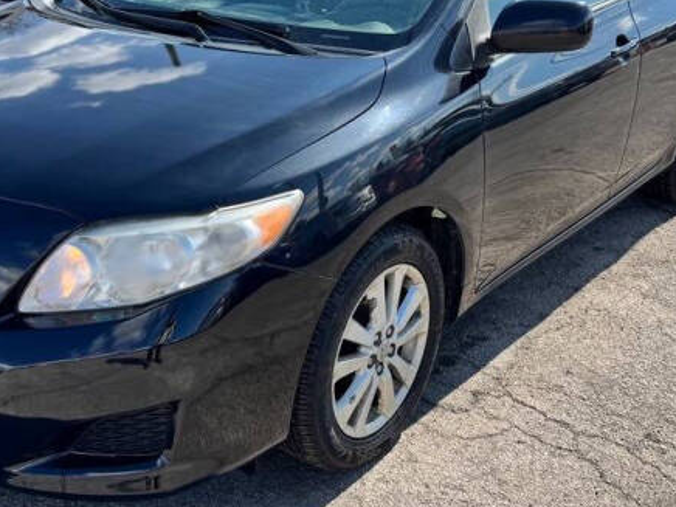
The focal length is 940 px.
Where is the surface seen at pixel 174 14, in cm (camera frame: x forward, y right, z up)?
(317, -56, 81)

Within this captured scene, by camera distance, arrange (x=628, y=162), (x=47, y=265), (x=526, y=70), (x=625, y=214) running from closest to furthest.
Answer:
(x=47, y=265)
(x=526, y=70)
(x=628, y=162)
(x=625, y=214)

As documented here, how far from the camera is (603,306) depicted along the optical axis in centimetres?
402

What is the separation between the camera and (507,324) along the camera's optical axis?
379cm

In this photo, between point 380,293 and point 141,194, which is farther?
point 380,293

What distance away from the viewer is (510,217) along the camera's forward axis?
10.6ft

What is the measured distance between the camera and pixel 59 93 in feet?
8.48

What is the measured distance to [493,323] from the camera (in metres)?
3.79

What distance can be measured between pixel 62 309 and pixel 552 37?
1680 mm

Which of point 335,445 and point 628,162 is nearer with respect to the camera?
point 335,445

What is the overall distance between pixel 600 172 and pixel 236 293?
2213 mm

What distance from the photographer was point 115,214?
212 cm

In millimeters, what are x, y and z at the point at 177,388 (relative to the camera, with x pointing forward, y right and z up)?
(2135, -364, -305)

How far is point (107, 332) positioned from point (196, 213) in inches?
13.1

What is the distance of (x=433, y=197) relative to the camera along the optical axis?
272 centimetres

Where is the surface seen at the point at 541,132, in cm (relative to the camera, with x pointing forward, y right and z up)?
(328, 70, 42)

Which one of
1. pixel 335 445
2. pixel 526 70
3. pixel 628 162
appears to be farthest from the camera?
pixel 628 162

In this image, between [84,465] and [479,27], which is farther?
[479,27]

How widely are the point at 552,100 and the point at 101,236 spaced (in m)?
1.84

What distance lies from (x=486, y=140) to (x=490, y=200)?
0.70ft

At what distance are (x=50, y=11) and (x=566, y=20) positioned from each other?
1.79 metres

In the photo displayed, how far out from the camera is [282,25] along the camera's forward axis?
3028 millimetres

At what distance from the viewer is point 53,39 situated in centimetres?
300
